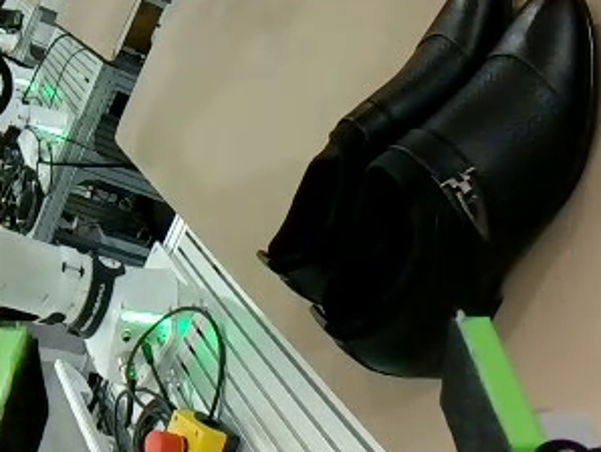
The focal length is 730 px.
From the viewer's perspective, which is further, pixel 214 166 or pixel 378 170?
pixel 214 166

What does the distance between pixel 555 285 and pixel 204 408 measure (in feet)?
2.139

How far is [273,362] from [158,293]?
26.9 centimetres

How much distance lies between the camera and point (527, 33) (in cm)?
43.8

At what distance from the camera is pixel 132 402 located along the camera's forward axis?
1.038m

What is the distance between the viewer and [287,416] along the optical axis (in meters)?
0.830

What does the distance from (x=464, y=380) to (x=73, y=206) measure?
249.2 cm

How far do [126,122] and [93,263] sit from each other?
0.255 metres

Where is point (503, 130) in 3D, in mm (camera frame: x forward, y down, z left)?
(422, -55, -121)

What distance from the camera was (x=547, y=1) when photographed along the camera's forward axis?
437 mm

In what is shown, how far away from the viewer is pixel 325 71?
71.1 centimetres

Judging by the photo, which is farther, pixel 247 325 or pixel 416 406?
pixel 247 325

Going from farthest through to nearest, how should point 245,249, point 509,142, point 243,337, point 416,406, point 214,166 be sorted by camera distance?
1. point 243,337
2. point 214,166
3. point 245,249
4. point 416,406
5. point 509,142

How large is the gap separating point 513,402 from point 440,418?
361 mm

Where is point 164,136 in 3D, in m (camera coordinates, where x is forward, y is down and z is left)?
(1.015, -0.126, 0.192)

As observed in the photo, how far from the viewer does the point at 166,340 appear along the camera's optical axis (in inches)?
42.15

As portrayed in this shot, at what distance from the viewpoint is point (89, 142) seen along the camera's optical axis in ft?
6.470

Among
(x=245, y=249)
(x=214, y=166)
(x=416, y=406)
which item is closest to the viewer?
(x=416, y=406)

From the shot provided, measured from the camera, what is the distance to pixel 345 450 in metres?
0.733

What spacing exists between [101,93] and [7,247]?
1.051m

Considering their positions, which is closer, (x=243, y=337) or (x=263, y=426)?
(x=263, y=426)

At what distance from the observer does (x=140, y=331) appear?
3.469 ft

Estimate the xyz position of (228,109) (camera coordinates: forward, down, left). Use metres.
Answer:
(0.866, -0.139, 0.085)
